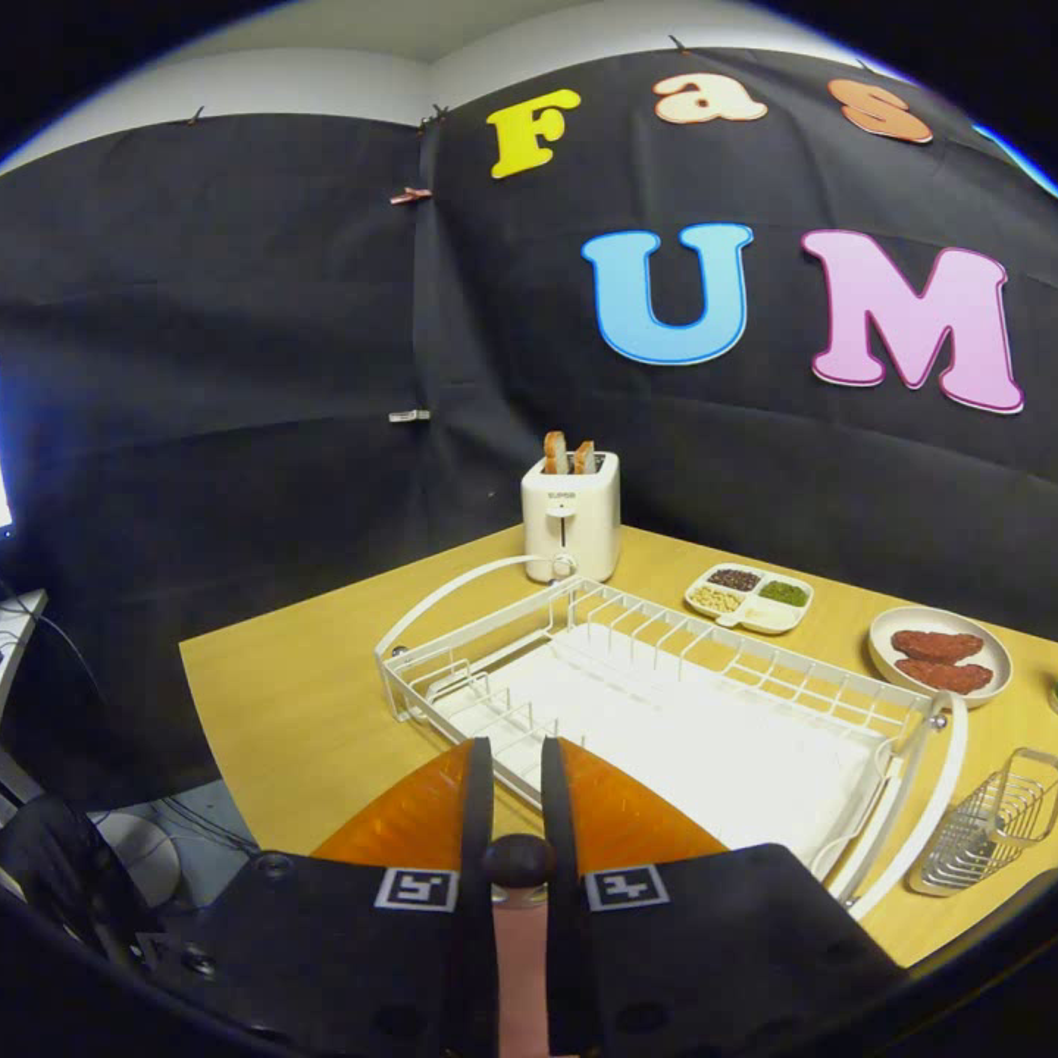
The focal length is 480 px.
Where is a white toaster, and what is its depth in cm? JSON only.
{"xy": [570, 515], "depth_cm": 59.6}
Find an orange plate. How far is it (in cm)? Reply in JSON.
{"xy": [393, 835], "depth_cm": 8.3}
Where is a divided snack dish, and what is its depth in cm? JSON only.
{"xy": [750, 597], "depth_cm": 57.1}
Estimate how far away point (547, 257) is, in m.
0.79
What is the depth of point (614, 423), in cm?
85.2
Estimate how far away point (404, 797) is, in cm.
10.1
